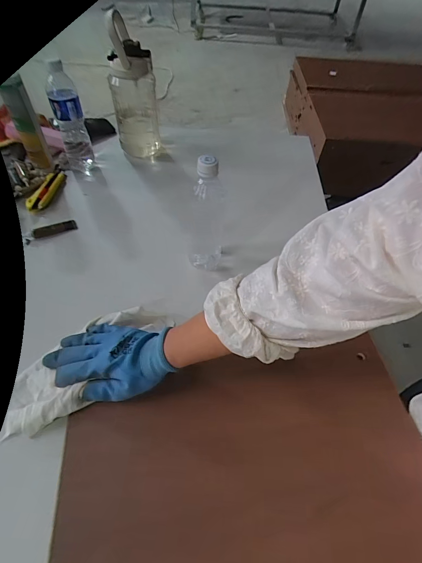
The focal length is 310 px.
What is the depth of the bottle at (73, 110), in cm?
71.4
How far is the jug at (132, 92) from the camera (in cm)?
74.5
